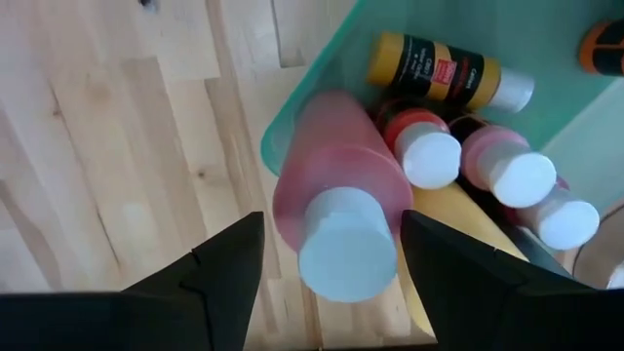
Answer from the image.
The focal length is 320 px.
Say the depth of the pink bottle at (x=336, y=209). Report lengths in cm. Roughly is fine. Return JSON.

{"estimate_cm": 9}

